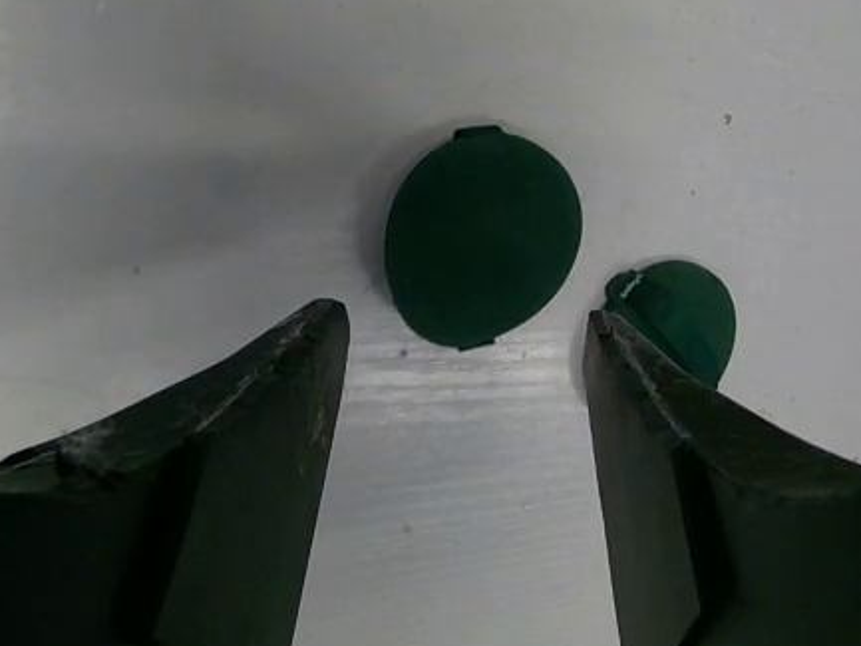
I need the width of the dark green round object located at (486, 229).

Around 2.1 inches.

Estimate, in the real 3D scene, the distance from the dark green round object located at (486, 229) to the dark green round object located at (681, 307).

Around 2.8 inches.

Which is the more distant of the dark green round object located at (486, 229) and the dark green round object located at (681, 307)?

The dark green round object located at (681, 307).

